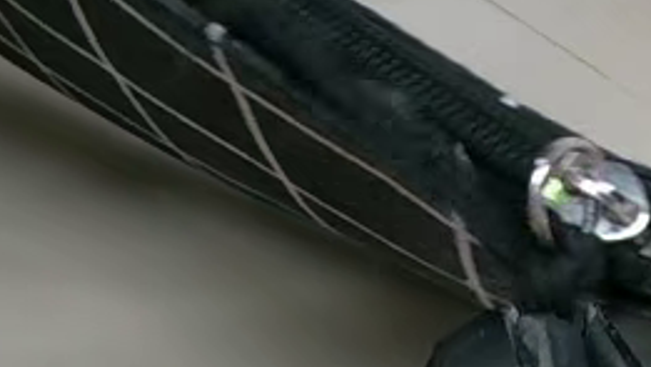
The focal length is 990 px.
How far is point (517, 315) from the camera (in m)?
0.081
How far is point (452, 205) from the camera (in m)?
0.117
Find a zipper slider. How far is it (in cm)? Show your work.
Pixel: (579, 188)
Opposite edges: (529, 193), (643, 188)
Apparent span = √((643 - 529)² + (193 - 188)²) = 114 px
Actual span ≈ 1.2 cm
Depth = focal length · actual span / apparent span = 990 · 1.2 / 114 = 10.4 cm
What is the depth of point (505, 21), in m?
0.388
